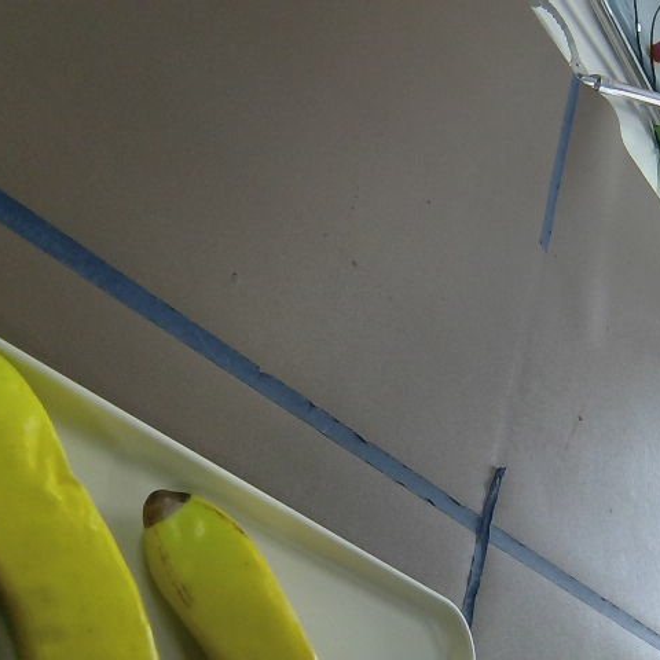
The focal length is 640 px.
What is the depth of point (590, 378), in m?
0.463
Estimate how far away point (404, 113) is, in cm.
36.7
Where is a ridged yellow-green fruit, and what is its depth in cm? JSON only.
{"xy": [208, 567], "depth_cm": 21.3}
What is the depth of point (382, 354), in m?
0.319
